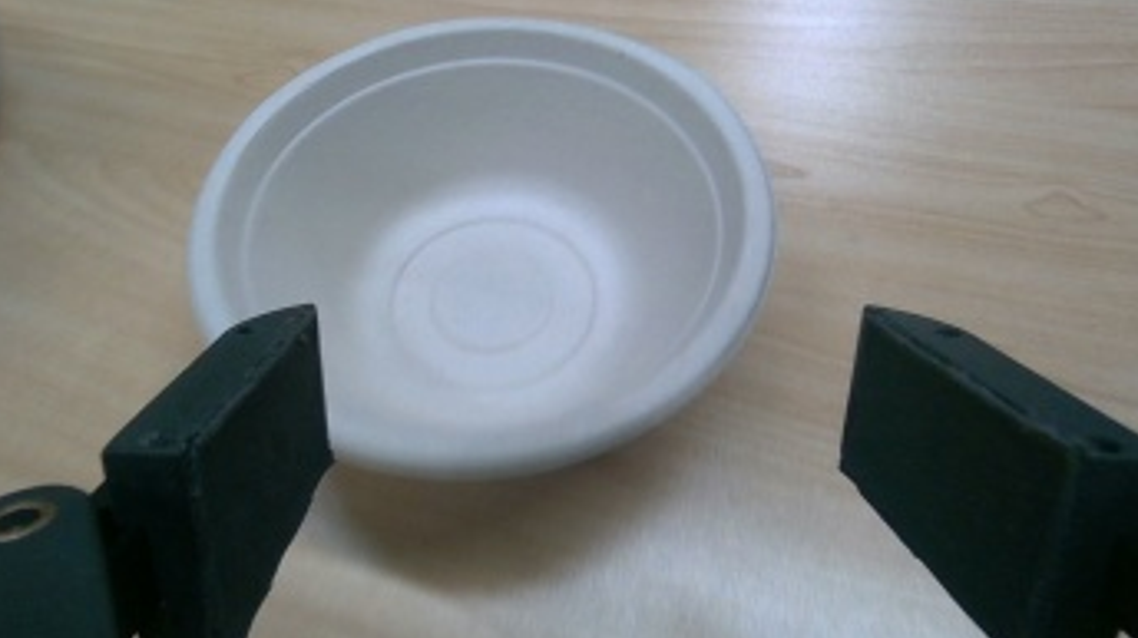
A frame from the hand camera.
<question>I'm about to grab the bowl seen at (491, 186). How wide is it? A rough figure will do. Answer in a sentence.</question>
<answer>It's about 0.13 m across.</answer>
<question>How far away does the bowl seen at (491, 186) sit from the point where this was shot? A rough figure will do. Answer in a sentence.</question>
<answer>The bowl seen at (491, 186) sits about 0.22 m away.</answer>
